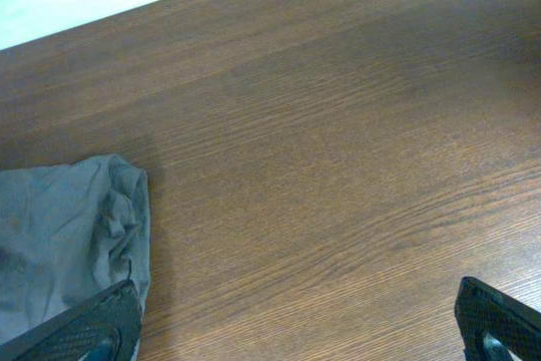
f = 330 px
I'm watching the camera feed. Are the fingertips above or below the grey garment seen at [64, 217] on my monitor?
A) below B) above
A) below
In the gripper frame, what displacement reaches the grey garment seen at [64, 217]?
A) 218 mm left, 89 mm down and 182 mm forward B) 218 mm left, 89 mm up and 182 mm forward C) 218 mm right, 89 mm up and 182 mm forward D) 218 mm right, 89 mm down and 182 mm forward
A) 218 mm left, 89 mm down and 182 mm forward
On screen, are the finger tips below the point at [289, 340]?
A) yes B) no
B) no
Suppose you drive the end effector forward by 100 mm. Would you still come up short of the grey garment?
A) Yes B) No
A) Yes
